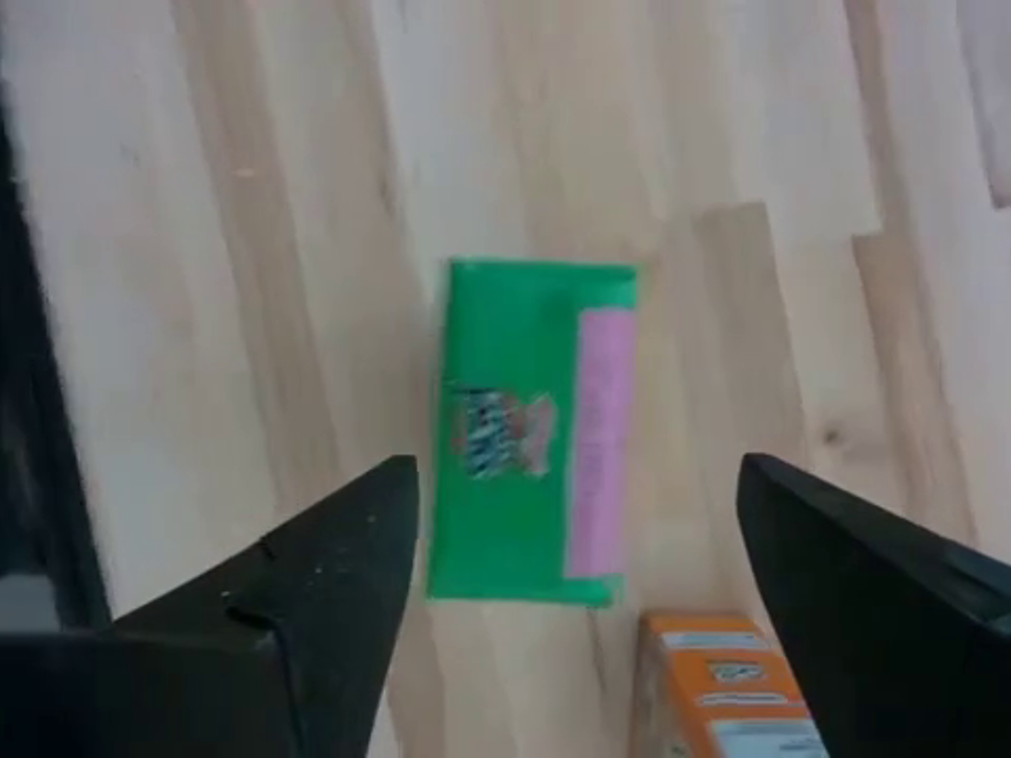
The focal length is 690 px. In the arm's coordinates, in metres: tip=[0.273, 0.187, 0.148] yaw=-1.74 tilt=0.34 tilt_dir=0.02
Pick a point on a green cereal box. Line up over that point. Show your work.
Green cereal box: pixel (536, 489)
Where the gripper would land: (590, 466)
Offset right in the picture ≈ -0.011 m
Offset up in the picture ≈ -0.005 m
Picture right, in the arm's axes = (cos(yaw), sin(yaw)) = (cos(-1.74), sin(-1.74)) = (-0.168, -0.986)
Picture up, in the arm's axes = (-sin(yaw), cos(yaw)) = (0.986, -0.168)
Move = offset right × picture right + offset up × picture up = -0.011 × (-0.168, -0.986) + (-0.005) × (0.986, -0.168) = (-0.003, 0.012) m
Goal = tip + move = (0.273, 0.187) + (-0.003, 0.012) = (0.270, 0.199) m
Distance to move = √((-0.003)² + 0.012²) = 0.012 m
Lined up before the move (within 0.02 m)? 0.012 < 0.02, so yes
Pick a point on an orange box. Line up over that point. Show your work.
Orange box: pixel (734, 685)
Where the gripper would land: (590, 466)
Offset right in the picture ≈ 0.045 m
Offset up in the picture ≈ -0.078 m
Picture right, in the arm's axes = (cos(yaw), sin(yaw)) = (cos(-1.74), sin(-1.74)) = (-0.168, -0.986)
Picture up, in the arm's axes = (-sin(yaw), cos(yaw)) = (0.986, -0.168)
Move = offset right × picture right + offset up × picture up = 0.045 × (-0.168, -0.986) + (-0.078) × (0.986, -0.168) = (-0.084, -0.031) m
Goal = tip + move = (0.273, 0.187) + (-0.084, -0.031) = (0.189, 0.156) m
Distance to move = √((-0.084)² + (-0.031)²) = 0.090 m
Lined up before the move (within 0.02 m)? 0.090 ≥ 0.02, so no
